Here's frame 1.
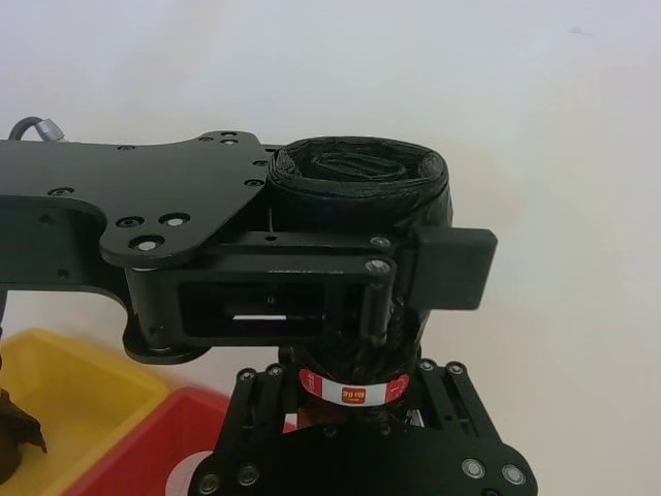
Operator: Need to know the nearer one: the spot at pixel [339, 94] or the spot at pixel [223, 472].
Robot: the spot at pixel [223, 472]
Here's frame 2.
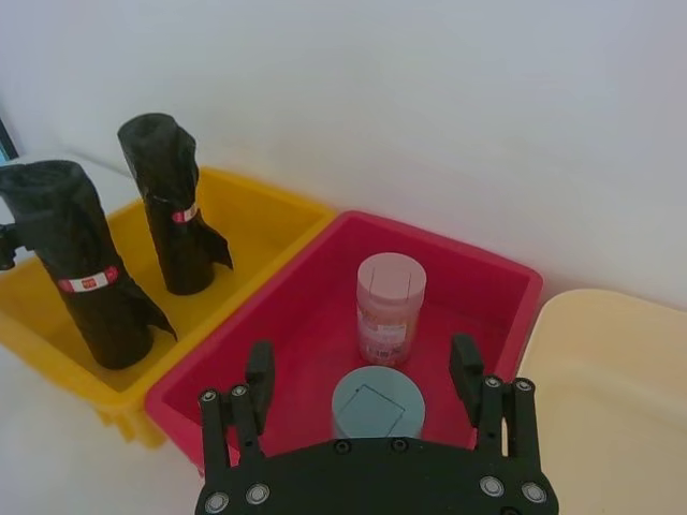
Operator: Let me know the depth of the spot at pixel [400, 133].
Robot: 340 mm
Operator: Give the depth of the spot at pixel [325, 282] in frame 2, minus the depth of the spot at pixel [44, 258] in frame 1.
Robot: 291 mm
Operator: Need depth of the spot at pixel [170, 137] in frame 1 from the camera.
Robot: 300 mm
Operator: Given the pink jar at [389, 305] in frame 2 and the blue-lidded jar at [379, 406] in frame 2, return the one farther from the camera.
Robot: the pink jar
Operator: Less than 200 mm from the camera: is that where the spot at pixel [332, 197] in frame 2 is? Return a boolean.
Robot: false
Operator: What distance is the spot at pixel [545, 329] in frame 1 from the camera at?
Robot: 247 mm
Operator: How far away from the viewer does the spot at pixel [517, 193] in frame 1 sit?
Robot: 227 mm
